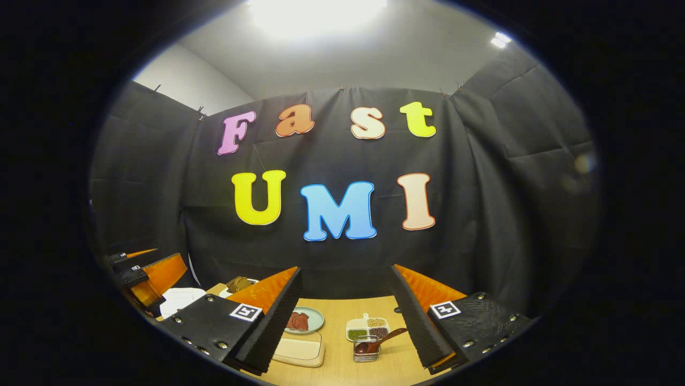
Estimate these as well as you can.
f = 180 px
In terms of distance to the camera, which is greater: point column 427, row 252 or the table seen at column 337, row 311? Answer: point column 427, row 252
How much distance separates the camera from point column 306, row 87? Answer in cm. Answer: 191.3 centimetres
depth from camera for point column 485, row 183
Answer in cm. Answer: 65.2 centimetres
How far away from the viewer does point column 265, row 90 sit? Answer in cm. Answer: 186.9 centimetres
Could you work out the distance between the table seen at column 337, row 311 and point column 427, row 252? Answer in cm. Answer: 53.6 centimetres
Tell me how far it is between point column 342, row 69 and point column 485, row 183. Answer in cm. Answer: 207.7 centimetres
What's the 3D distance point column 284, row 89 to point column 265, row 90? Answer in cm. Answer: 30.2 centimetres
